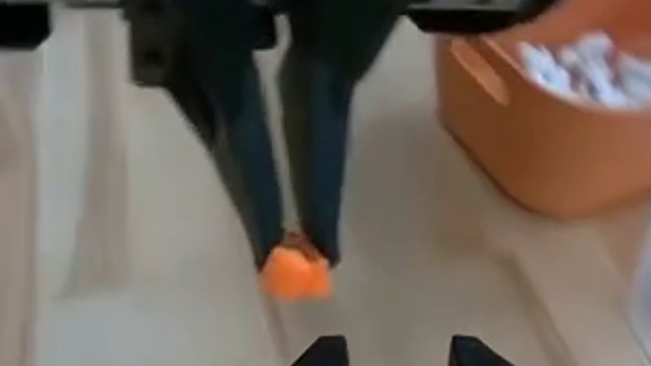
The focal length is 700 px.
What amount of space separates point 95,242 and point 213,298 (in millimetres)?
67

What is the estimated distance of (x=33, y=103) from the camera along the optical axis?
1.340 feet

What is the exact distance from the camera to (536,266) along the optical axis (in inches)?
12.81

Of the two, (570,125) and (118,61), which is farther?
(118,61)

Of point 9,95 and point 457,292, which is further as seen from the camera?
point 9,95

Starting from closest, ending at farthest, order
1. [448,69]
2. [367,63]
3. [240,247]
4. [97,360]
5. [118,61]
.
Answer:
[367,63]
[97,360]
[240,247]
[448,69]
[118,61]

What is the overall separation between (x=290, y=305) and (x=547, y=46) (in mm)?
244

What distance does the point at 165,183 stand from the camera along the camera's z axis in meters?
0.363

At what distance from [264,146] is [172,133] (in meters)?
0.222

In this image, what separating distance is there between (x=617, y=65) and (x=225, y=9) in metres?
0.329

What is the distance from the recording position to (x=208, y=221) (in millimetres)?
344

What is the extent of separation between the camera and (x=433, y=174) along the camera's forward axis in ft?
1.218

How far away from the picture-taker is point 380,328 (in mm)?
298

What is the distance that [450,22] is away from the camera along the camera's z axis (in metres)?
0.246

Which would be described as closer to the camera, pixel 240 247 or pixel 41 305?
pixel 41 305

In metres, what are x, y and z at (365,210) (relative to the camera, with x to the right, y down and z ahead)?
(0.020, 0.015, 0.351)

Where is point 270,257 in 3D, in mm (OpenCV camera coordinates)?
(-14, 19, 178)

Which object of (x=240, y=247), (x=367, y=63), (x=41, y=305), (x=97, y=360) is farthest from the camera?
(x=240, y=247)

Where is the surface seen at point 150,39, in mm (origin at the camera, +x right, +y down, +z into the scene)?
(-46, -38, 192)

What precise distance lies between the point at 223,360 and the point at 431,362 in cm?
8.7

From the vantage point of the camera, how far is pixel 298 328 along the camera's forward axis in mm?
298

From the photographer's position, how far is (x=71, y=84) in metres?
0.423

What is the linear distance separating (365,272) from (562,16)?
0.218 metres
